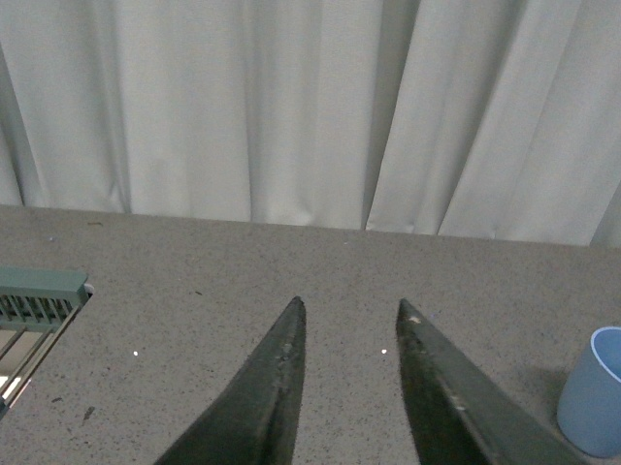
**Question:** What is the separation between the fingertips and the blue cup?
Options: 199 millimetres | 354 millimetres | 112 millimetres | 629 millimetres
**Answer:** 354 millimetres

